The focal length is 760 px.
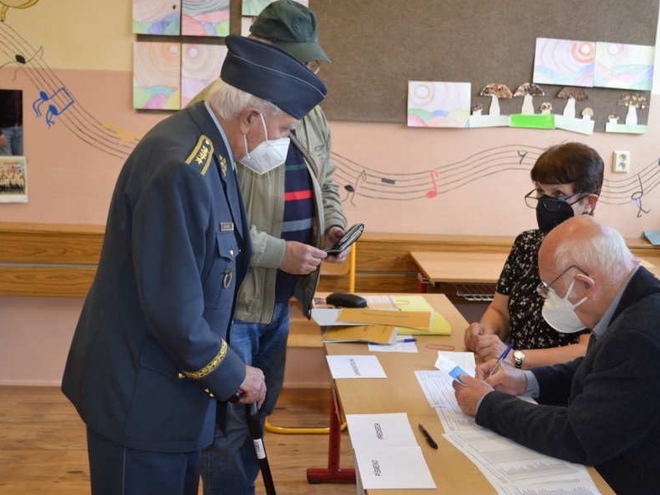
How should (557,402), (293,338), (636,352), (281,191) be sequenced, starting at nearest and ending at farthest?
(636,352)
(557,402)
(281,191)
(293,338)

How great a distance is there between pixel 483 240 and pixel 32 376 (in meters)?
2.40

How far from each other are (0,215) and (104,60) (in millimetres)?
907

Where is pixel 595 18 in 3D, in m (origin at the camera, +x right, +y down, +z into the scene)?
(1.31, -1.13, 3.72)

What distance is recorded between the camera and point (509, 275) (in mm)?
2565

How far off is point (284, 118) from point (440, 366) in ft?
2.87

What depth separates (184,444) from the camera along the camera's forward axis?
1724 mm

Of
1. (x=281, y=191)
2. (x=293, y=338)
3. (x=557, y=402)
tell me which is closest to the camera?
(x=557, y=402)

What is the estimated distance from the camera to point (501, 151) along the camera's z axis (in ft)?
12.6

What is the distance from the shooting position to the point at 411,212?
3.88 m

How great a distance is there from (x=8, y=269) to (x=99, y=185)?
586 mm

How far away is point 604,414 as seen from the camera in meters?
1.52

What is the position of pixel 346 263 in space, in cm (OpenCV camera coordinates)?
(8, 8, 377)

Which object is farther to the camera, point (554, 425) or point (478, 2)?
point (478, 2)

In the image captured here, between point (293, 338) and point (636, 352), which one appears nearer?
point (636, 352)

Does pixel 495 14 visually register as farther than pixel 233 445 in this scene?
Yes

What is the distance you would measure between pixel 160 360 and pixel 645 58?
10.2 feet

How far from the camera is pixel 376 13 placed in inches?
143

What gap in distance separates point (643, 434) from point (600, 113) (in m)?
2.65

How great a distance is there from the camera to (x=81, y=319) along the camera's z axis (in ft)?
5.77

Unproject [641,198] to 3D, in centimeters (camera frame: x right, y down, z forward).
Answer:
(163, -26, 394)

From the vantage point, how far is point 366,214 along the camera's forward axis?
3.87 meters

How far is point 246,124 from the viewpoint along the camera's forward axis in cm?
170
